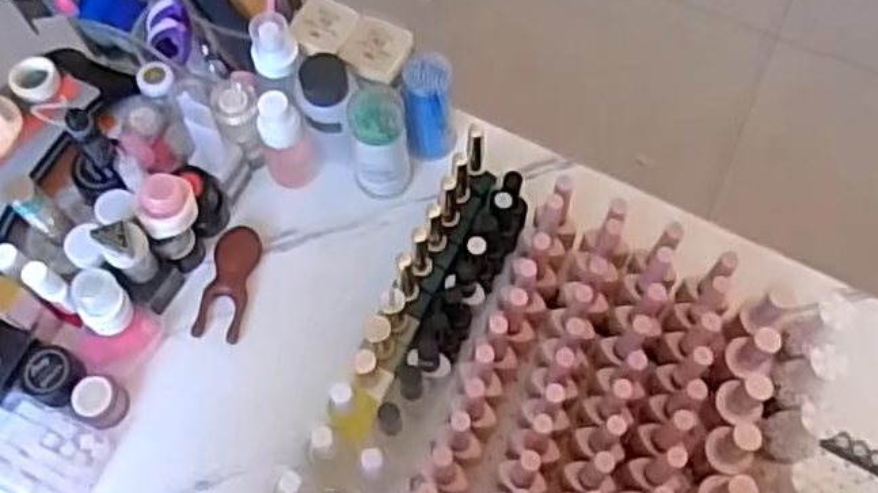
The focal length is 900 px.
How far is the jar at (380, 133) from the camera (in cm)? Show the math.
Edges: (367, 82), (387, 198)
Real size parallel to the image plane ≈ 9.3 cm
Apparent size = √((387 − 367)² + (198 − 82)²) = 118 px
Depth = focal length × real size / apparent size = 900 × 9.3 / 118 = 70.9 cm
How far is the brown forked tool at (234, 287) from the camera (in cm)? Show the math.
Edges: (256, 231), (226, 341)
Real size parallel to the image plane ≈ 9.0 cm
Apparent size = √((256 − 226)² + (341 − 231)²) = 114 px
Depth = focal length × real size / apparent size = 900 × 9.0 / 114 = 71.1 cm
